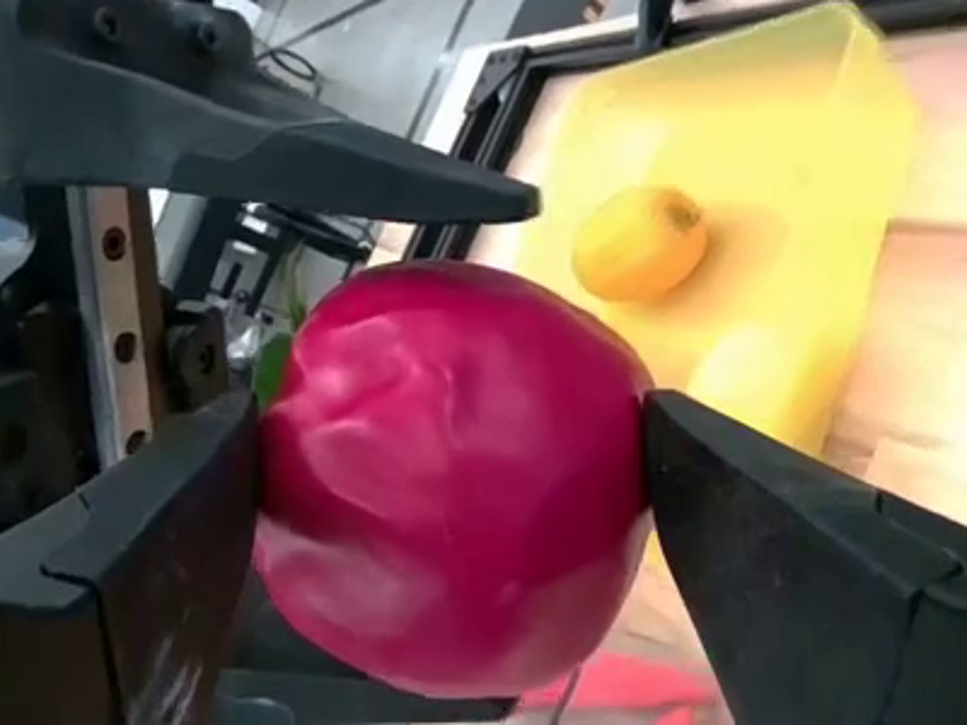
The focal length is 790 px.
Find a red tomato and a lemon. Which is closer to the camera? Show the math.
Red tomato: at (448, 474), depth ≈ 9.5 cm
Lemon: at (641, 242), depth ≈ 42.2 cm
Comparison: 9.5 < 42.2
Closer: red tomato
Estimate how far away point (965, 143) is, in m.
0.333
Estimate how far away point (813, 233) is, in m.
0.316
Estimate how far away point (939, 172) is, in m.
0.339
